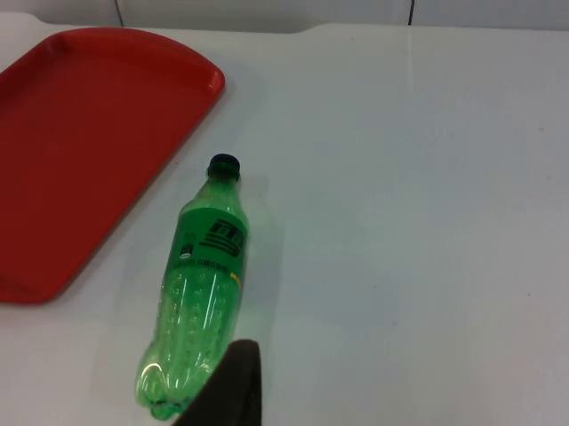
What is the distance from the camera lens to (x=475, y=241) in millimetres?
488

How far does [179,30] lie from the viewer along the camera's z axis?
2.400 ft

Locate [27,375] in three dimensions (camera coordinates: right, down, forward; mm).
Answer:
(-196, 113, 418)

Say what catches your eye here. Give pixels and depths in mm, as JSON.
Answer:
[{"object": "tray", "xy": [81, 132], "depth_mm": 594}]

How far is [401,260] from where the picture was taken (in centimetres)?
47.7

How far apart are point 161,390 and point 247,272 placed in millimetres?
139

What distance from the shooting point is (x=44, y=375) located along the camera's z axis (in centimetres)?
41.7

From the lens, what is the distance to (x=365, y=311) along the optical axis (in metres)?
0.445

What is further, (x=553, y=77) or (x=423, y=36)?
(x=423, y=36)

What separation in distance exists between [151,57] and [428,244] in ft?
1.316

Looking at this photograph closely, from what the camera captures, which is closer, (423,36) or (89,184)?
(89,184)

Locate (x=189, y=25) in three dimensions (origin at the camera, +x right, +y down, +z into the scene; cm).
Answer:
(-13.0, -28.3, 75.9)

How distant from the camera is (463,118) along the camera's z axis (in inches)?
23.53

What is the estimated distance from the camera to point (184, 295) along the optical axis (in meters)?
0.394

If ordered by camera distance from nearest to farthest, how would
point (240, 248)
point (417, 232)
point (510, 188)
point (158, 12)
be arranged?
1. point (240, 248)
2. point (417, 232)
3. point (510, 188)
4. point (158, 12)

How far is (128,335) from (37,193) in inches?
7.65

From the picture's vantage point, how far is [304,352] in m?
0.423

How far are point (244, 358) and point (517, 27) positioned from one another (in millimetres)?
742
